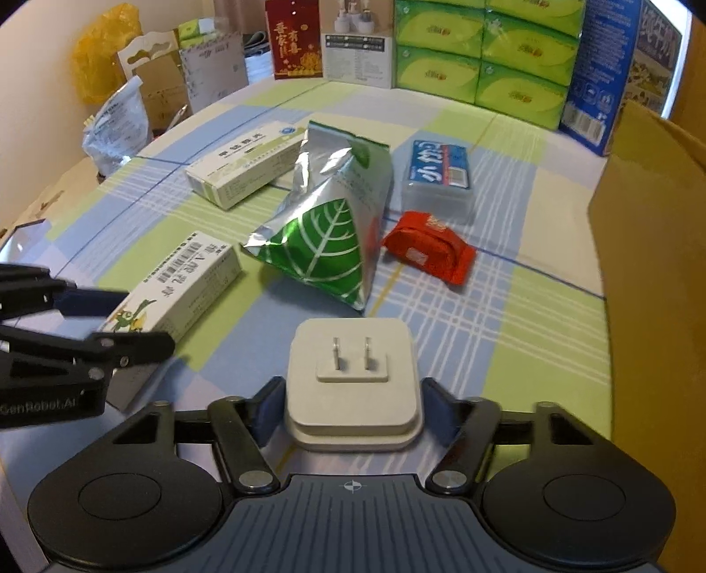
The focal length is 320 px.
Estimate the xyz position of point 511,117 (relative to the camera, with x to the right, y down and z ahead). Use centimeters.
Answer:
(23.7, -27.6, 39.0)

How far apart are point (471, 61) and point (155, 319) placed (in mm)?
492

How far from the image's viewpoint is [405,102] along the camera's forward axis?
40.6cm

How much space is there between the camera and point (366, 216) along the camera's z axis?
21.4cm

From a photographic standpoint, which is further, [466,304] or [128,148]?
[128,148]

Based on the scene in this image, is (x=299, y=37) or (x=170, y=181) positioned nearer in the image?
(x=170, y=181)

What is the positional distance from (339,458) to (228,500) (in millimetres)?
103

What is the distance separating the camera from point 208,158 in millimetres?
280

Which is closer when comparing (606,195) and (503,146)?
(606,195)

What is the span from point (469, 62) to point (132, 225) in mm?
478

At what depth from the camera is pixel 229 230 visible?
0.247m

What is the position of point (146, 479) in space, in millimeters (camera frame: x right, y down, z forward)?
(-39, 33, 47)

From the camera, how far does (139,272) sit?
22.3 centimetres

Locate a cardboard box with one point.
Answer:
(653, 265)

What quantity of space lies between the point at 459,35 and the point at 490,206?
30.2 centimetres

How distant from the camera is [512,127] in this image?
0.367 meters

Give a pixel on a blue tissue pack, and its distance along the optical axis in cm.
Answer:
(440, 169), 23.6 cm

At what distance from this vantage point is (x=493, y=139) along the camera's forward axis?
0.340m

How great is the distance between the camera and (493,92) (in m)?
0.377
